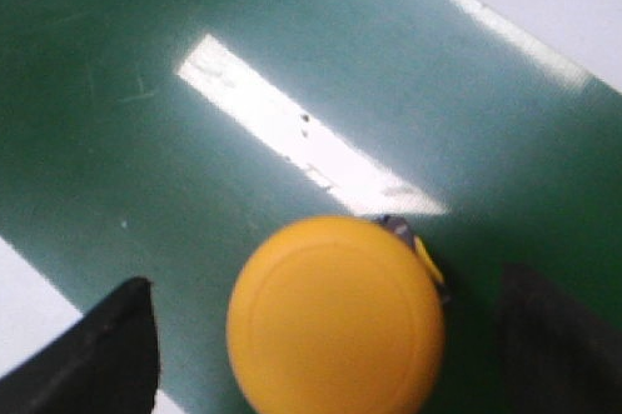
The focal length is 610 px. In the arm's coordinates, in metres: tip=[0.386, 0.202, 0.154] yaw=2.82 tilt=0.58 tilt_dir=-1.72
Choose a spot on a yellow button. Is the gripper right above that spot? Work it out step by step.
Yellow button: pixel (337, 315)
Spot straight below the gripper: (336, 319)
Offset right in the image ≈ 0.002 m
Offset up in the image ≈ 0.002 m
Image right, in the arm's axes = (cos(yaw), sin(yaw)) = (cos(2.82), sin(2.82)) = (-0.949, 0.316)
Image up, in the arm's axes = (-sin(yaw), cos(yaw)) = (-0.316, -0.949)
Move = offset right * image right + offset up * image up = 0.002 * (-0.949, 0.316) + 0.002 * (-0.316, -0.949) = (-0.003, -0.001) m
New position = tip + move = (0.386, 0.202) + (-0.003, -0.001) = (0.383, 0.201) m
Distance to move = sqrt((-0.003)^2 + (-0.001)^2) = 0.003 m
Lined up (within 0.02 m)? 0.003 < 0.02, so yes
